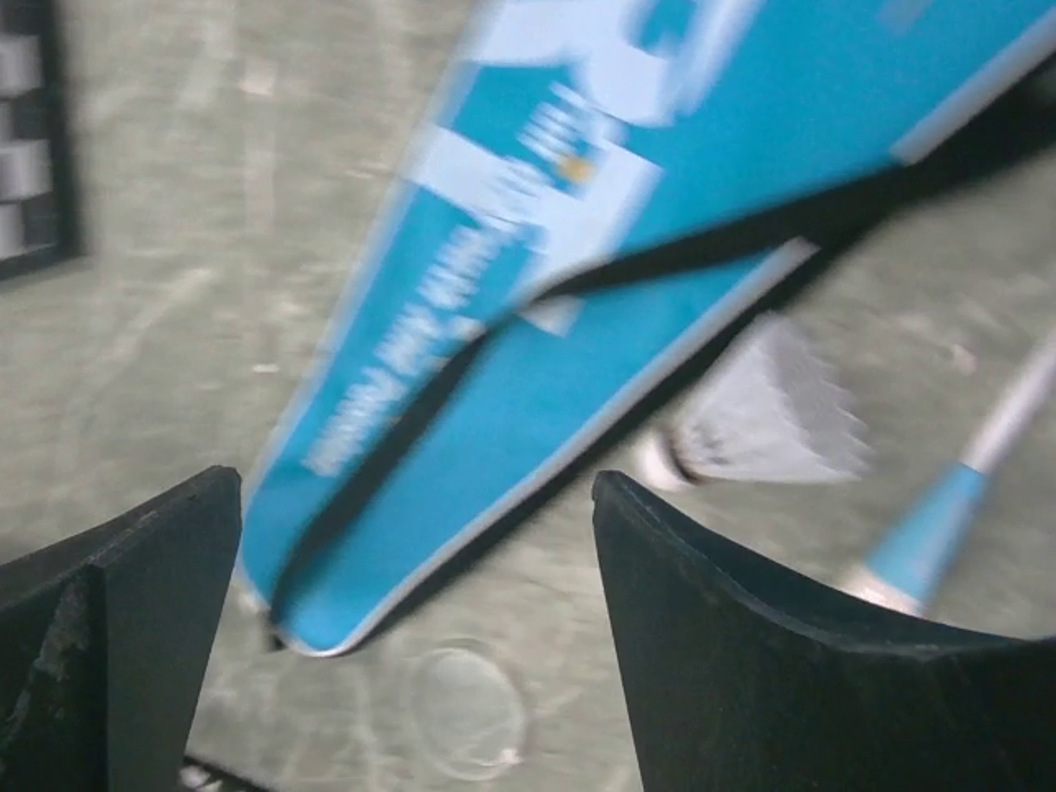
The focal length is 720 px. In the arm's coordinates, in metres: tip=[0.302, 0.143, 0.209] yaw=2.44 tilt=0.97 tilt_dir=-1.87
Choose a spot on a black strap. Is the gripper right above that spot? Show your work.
Black strap: at (1022, 124)
Where the gripper would land: (642, 434)
Gap right in the picture: about 0.130 m
Gap up in the picture: about 0.110 m
Picture right, in the arm's axes = (cos(yaw), sin(yaw)) = (cos(2.44), sin(2.44)) = (-0.764, 0.645)
Picture up, in the arm's axes = (-sin(yaw), cos(yaw)) = (-0.645, -0.764)
Move = gap right * picture right + gap up * picture up = 0.130 * (-0.764, 0.645) + 0.110 * (-0.645, -0.764) = (-0.170, 0.000) m
Target = tip + move = (0.302, 0.143) + (-0.170, 0.000) = (0.132, 0.143) m
Length of the move = sqrt((-0.170)^2 + 0.000^2) = 0.170 m
Lined up (within 0.02 m)? 0.170 >= 0.02, so no
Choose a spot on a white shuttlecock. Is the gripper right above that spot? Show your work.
White shuttlecock: at (764, 428)
Where the gripper would land: (642, 434)
Gap right in the picture: about 0.052 m
Gap up in the picture: about 0.006 m
Picture right, in the arm's axes = (cos(yaw), sin(yaw)) = (cos(2.44), sin(2.44)) = (-0.764, 0.645)
Picture up, in the arm's axes = (-sin(yaw), cos(yaw)) = (-0.645, -0.764)
Move = gap right * picture right + gap up * picture up = 0.052 * (-0.764, 0.645) + 0.006 * (-0.645, -0.764) = (-0.044, 0.029) m
Target = tip + move = (0.302, 0.143) + (-0.044, 0.029) = (0.258, 0.172) m
Length of the move = sqrt((-0.044)^2 + 0.029^2) = 0.053 m
Lined up (within 0.02 m)? 0.053 >= 0.02, so no
